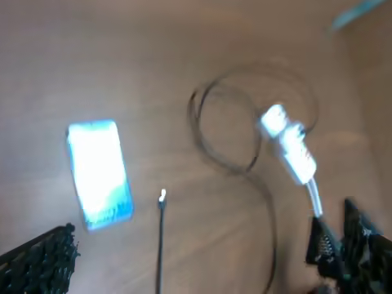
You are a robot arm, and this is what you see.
What's the difference between how far the socket at pixel column 290, row 151 is and how far the phone at pixel column 100, row 173 is from the camera? Roughly is fine. Reply in plain English.

Depth difference is 21 cm.

What's the difference between how far the spot at column 260, row 207 is and how far the spot at column 142, row 258 is from the camera? Roughly is fine. Reply in plain English.

Depth difference is 15 cm.

What's the difference between how far the spot at column 200, row 156 is and how far the spot at column 75, row 221 is from the camera? Roughly is fine. Reply in plain English.

Depth difference is 13 cm.

Compute the depth of the spot at column 169, row 235 in camera coordinates. Roughly is fine. Reply in plain English.

The camera is 47 cm from the spot at column 169, row 235.

